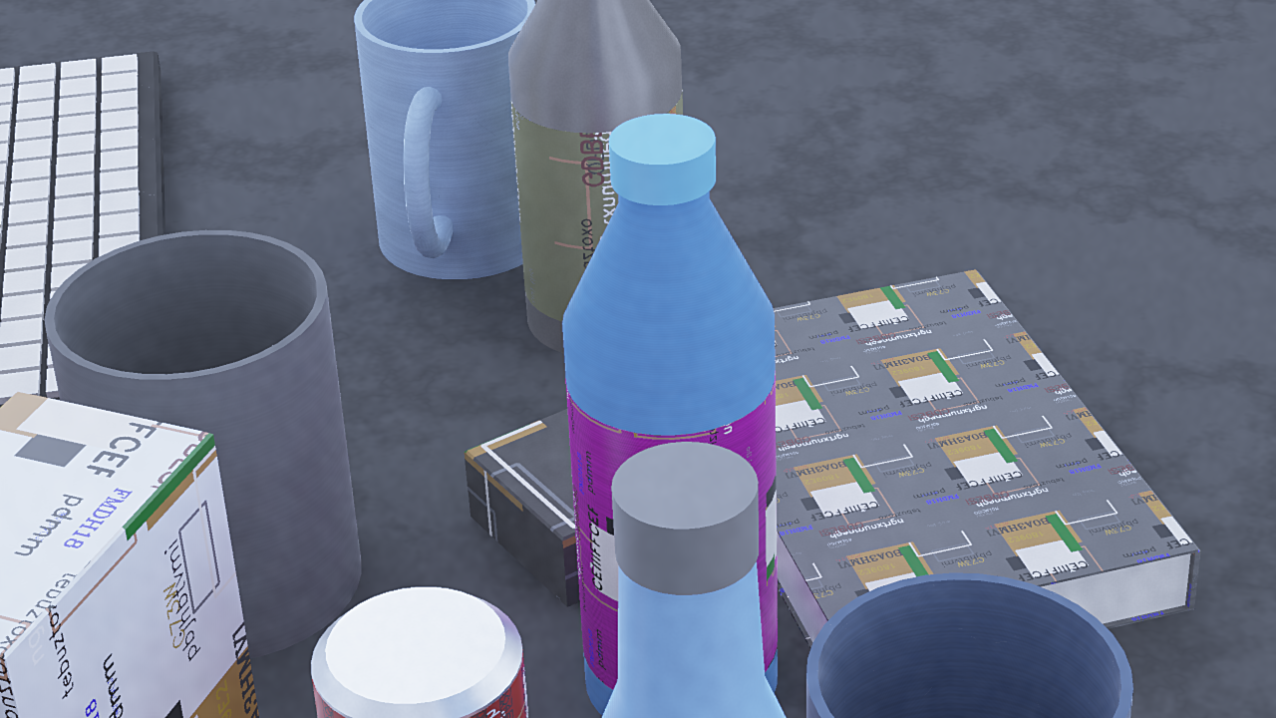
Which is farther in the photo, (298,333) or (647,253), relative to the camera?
(298,333)

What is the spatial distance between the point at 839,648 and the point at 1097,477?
0.202 m

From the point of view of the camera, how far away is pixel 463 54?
962 millimetres

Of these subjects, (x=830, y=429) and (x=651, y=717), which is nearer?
(x=651, y=717)

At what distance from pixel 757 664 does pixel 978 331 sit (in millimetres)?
420

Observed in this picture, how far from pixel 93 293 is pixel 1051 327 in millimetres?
376

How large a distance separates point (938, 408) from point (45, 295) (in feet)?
1.199

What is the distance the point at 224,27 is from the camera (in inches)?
48.26

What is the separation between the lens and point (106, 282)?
2.701 feet

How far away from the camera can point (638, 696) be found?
52.3cm

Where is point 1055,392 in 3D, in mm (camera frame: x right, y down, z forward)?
(150, 12, 889)

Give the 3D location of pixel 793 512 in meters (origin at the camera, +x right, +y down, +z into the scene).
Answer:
(0.052, 0.052, 0.836)

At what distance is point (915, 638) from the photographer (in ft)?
2.274

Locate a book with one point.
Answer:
(953,462)

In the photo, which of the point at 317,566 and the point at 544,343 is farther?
the point at 544,343

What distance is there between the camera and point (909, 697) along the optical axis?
70.5 cm

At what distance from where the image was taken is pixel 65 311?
0.805m

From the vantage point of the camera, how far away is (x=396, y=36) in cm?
102.3
